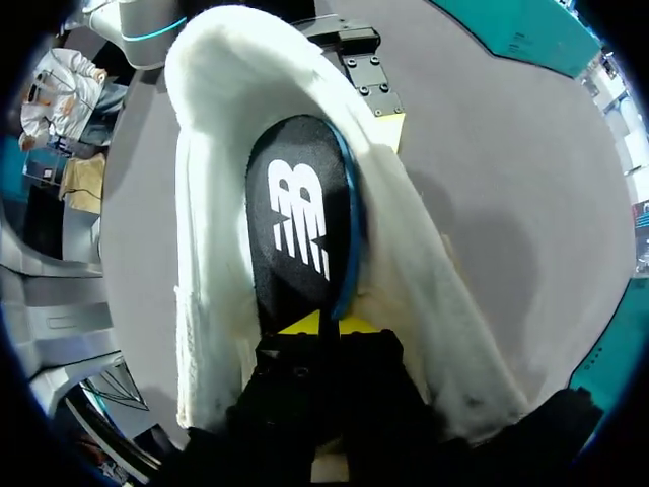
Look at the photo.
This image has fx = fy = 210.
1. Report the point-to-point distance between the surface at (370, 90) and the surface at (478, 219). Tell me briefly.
It's about 0.111 m.
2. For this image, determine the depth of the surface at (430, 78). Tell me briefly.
The surface at (430, 78) sits about 0.140 m away.
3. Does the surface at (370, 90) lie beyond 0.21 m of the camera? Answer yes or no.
no
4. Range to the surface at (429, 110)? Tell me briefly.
About 0.138 m.
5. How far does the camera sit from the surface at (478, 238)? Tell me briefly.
Somewhere near 0.125 m.
